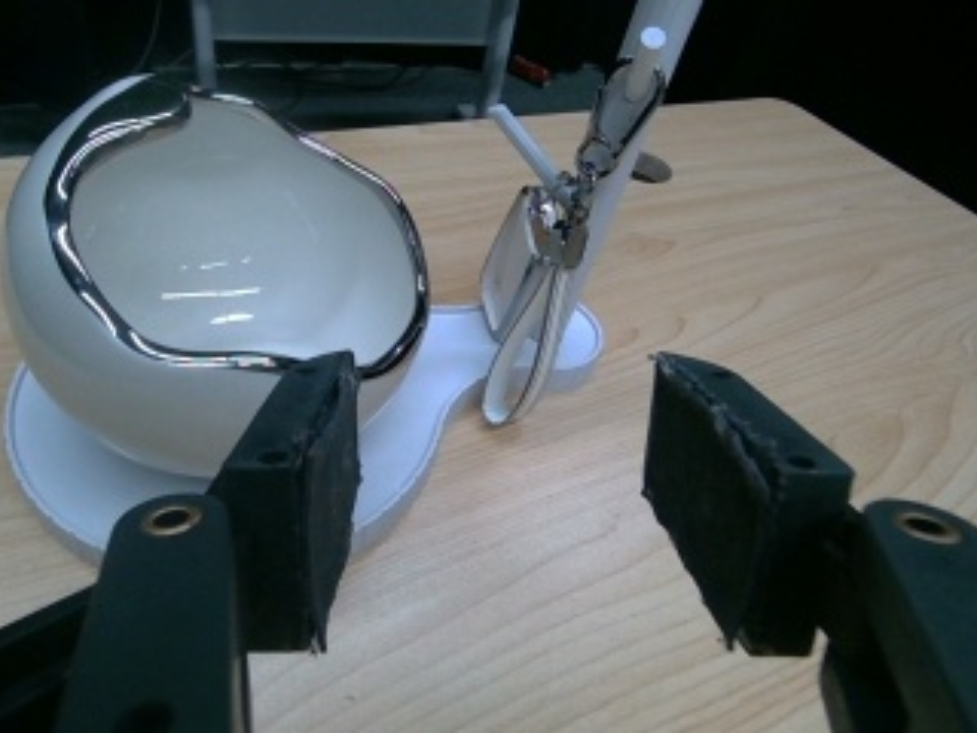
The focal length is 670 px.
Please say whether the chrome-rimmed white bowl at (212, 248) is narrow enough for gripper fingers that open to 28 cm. Yes.
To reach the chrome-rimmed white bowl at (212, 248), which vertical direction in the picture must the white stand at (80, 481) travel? up
